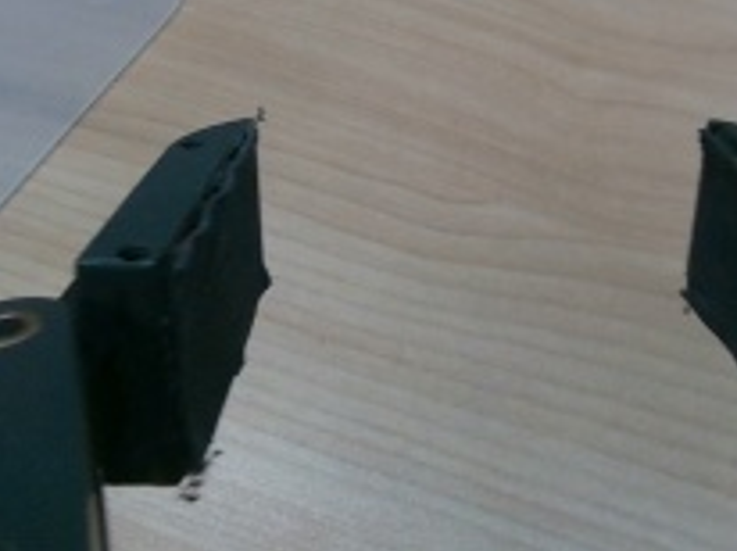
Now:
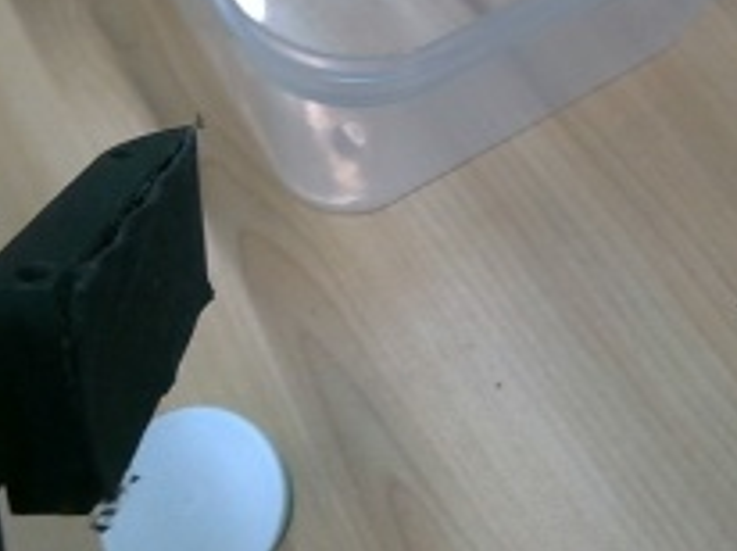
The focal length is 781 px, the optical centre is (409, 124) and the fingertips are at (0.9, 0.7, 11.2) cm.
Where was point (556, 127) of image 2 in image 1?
[85, 133]
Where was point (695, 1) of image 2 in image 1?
out of view
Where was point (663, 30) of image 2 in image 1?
out of view
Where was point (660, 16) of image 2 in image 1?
out of view
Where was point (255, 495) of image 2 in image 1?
out of view
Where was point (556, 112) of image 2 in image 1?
[79, 120]
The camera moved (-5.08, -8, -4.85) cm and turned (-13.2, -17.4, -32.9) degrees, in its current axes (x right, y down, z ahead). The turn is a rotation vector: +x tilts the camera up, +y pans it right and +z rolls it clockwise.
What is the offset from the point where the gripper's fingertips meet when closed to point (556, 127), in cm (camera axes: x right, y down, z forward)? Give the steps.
Match in image 1: (85, 133)
Lens distortion: small
Without the rotation = (85, 133) rotated by (13.2, 17.4, 32.9) degrees = (415, -145)
Shift in y = -145 - 127 = -272 px
Pixels from centre = -145 - 124 = -269 px
Depth = (focal length × move down - pixels from centre × move ahead) / shift = (781 × (-8) - (-269) × (-4.85)) / (-272) = (-6248 - 1304.65) / (-272) = -7552.65 / (-272) = 27.8 cm
Right of the camera = (x - centre x) × depth / focal length = (556 - 409) × 27.8 / 781 = 5.2 cm
Down from the camera = (y - centre y) × depth / focal length = (127 - 124) × 27.8 / 781 = 0.1 cm
From the fingertips = (right, down, depth) - fingertips = (5.2, 0.1, 27.8) - (0.9, 0.7, 11.2) = (4.3, -0.6, 16.6) cm
Between the fingers? no
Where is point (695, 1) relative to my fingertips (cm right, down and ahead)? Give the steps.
Match in image 1: out of view, so can't triangulate
Depth ≈ 26.9 cm
Right of the camera = (x - centre x) × depth / focal length = (695 - 409) × 26.9 / 781 = 9.9 cm
Down from the camera = (y - centre y) × depth / focal length = (1 - 124) × 26.9 / 781 = -4.2 cm
From the fingertips = (right, down, depth) - fingertips = (9.9, -4.2, 26.9) - (0.9, 0.7, 11.2) = (9.0, -4.9, 15.7) cm
Between the fingers? no
